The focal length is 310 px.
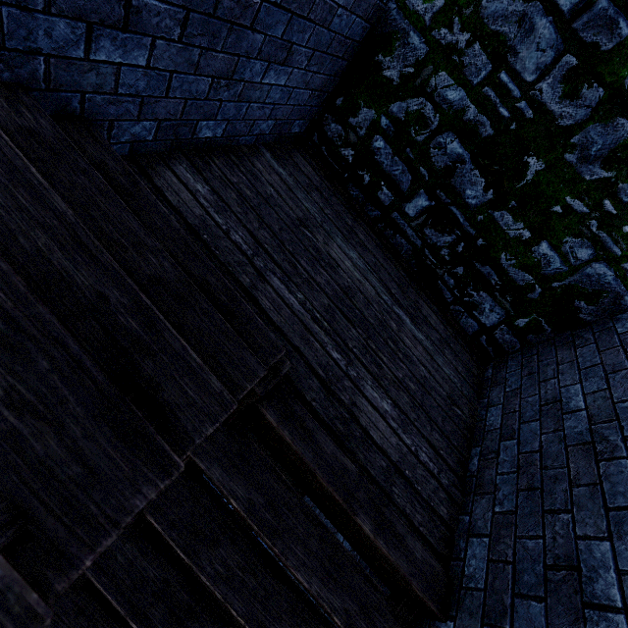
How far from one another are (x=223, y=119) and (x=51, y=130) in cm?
164

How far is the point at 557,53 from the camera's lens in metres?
2.75

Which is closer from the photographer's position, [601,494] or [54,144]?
[54,144]

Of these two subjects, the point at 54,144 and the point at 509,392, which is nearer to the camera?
the point at 54,144

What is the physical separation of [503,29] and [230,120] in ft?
8.62

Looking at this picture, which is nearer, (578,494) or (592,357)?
(578,494)

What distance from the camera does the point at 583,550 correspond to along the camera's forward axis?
189 centimetres

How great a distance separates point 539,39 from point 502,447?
12.1 ft

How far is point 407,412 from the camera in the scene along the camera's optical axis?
2.92 meters

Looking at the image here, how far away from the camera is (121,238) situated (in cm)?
151

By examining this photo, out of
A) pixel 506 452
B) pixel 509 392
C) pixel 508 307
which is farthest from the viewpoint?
pixel 508 307

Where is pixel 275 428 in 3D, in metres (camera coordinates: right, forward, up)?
(-0.25, 2.05, -0.75)

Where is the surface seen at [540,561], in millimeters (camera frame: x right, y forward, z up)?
(1441, 2000, -1578)

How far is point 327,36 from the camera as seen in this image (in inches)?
116

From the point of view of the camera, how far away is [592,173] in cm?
299

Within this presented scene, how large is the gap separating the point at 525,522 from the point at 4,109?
3945mm

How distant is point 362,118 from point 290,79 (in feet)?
3.50

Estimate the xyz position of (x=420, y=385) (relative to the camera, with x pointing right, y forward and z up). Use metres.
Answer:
(1.10, 3.23, -0.73)

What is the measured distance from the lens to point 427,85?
3.32 metres

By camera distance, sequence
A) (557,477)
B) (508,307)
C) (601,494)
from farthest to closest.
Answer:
(508,307) > (557,477) > (601,494)

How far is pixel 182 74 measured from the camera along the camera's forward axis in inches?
86.4

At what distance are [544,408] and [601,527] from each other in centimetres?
122

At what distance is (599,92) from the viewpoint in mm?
2736
